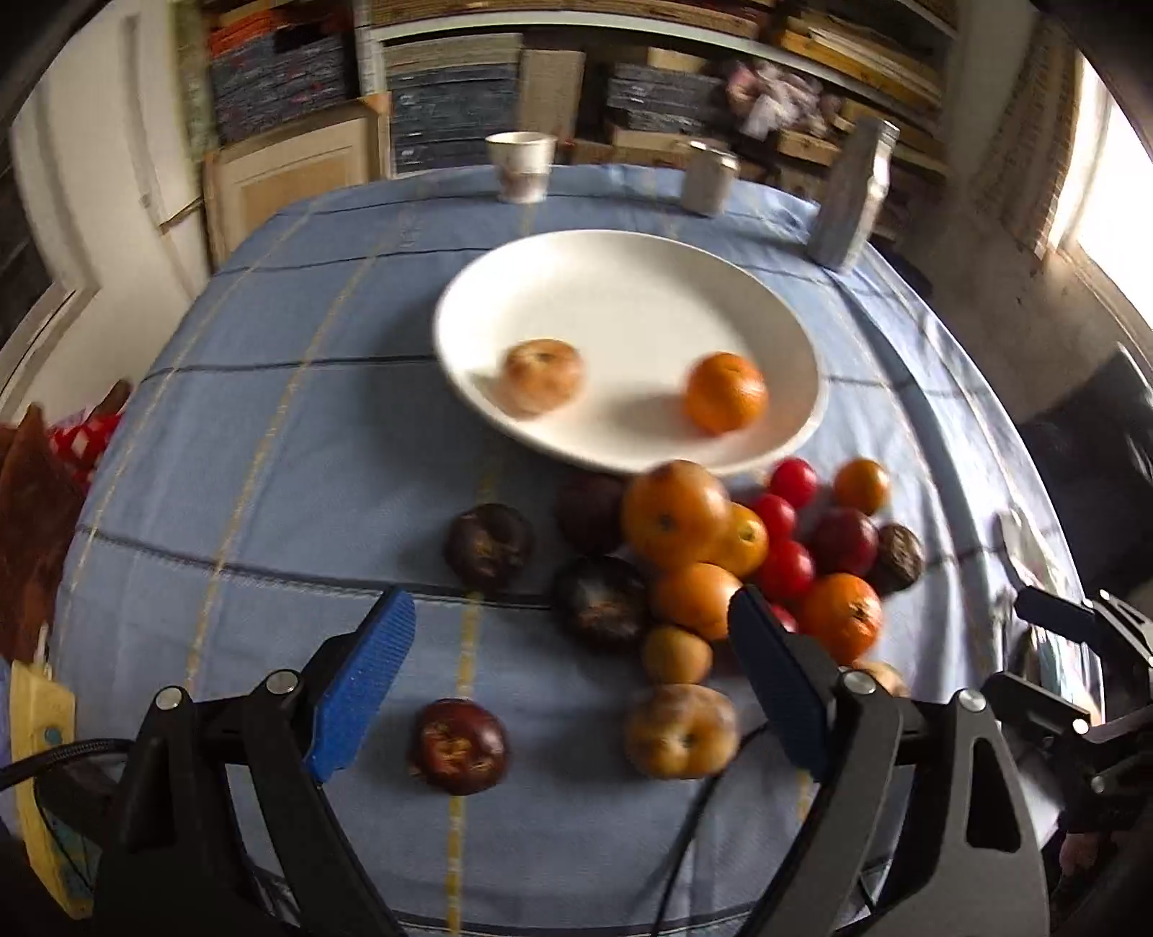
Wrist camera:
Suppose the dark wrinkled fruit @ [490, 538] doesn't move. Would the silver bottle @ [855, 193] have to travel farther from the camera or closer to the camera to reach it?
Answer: Closer.
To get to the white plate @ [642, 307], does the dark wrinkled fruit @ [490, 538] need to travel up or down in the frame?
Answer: Up.
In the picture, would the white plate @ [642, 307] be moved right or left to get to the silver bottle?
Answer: Right.
